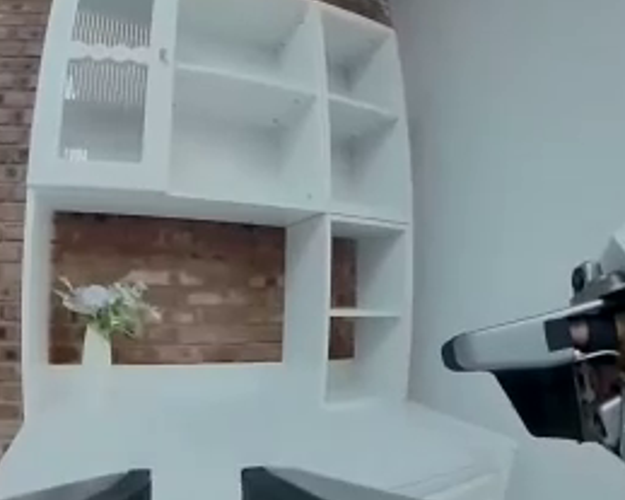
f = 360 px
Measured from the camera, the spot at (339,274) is 1348 millimeters away.
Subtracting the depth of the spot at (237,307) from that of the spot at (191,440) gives -517 millimeters.
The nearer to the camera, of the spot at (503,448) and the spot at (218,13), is the spot at (503,448).
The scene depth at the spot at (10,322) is 787 millimeters.
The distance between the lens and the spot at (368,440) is 748 millimeters.
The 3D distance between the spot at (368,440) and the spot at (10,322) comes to 1005 millimeters.
